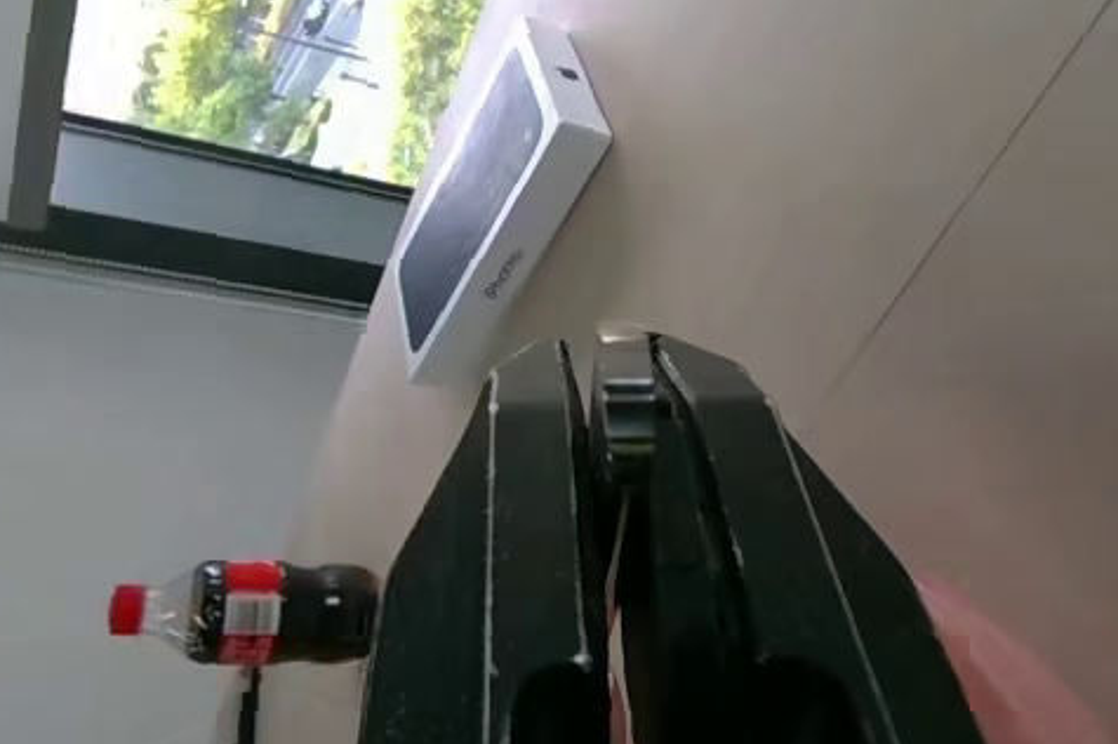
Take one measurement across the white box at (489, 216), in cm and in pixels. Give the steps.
Physical size: about 18.2 cm
Edge pixels: (409, 369), (575, 57)
Size in pixels = sqrt((575 - 409)^2 + (369 - 57)^2) = 353 px
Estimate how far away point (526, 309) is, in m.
0.448
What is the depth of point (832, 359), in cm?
26.1
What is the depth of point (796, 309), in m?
0.278
